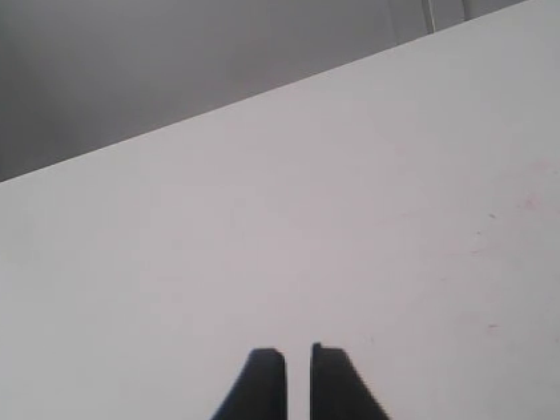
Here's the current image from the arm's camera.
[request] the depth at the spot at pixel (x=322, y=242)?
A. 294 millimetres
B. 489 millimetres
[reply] B. 489 millimetres
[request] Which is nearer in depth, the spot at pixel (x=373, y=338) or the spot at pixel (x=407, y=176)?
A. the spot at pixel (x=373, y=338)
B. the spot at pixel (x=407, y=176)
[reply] A. the spot at pixel (x=373, y=338)
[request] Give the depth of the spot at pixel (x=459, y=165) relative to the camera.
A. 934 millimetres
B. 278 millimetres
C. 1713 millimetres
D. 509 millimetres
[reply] D. 509 millimetres
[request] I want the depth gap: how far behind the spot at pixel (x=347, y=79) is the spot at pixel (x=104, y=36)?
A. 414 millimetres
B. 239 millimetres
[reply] B. 239 millimetres
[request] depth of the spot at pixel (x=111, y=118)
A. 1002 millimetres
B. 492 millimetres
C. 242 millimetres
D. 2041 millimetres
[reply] A. 1002 millimetres
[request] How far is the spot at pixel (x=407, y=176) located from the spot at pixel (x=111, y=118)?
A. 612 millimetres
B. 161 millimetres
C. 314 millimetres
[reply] A. 612 millimetres
